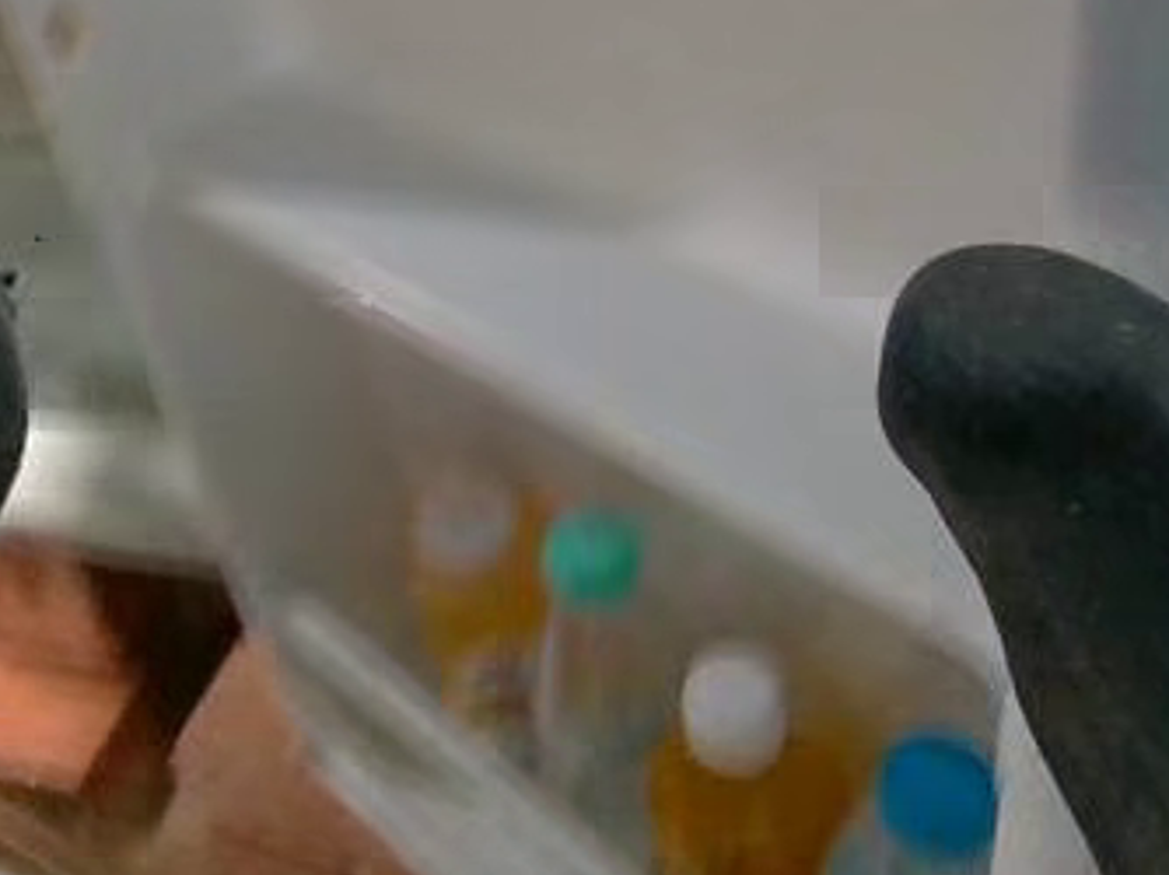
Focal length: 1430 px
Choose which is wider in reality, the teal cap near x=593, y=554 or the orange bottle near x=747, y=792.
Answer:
the orange bottle
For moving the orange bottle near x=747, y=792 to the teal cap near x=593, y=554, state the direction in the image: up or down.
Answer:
up
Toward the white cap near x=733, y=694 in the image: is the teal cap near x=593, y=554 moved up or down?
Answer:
down
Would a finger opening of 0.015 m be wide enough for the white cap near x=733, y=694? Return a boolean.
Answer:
false
